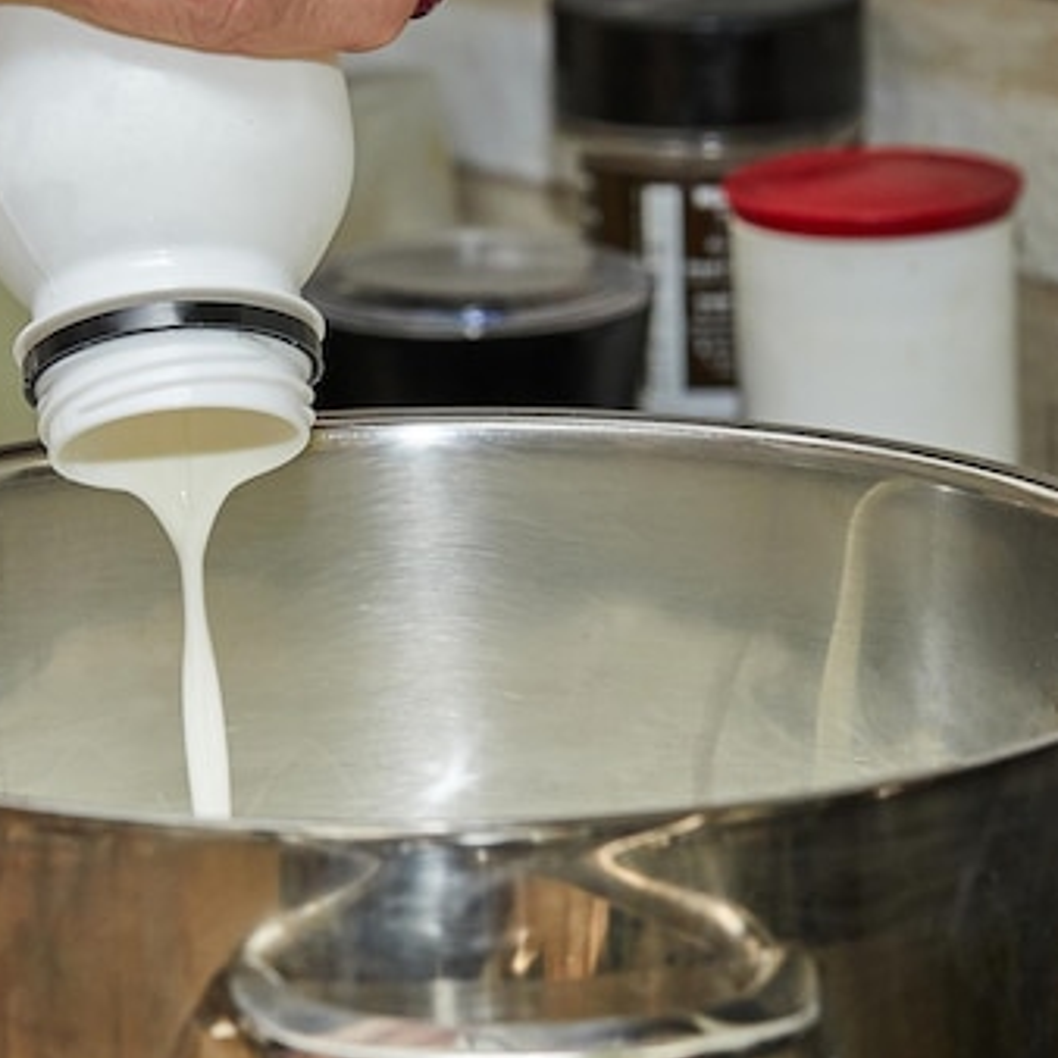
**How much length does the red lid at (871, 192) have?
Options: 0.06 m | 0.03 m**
0.06 m

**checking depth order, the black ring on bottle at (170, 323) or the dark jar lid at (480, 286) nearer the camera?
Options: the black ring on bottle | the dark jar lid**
the black ring on bottle

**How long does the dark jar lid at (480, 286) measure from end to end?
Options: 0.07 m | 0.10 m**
0.07 m

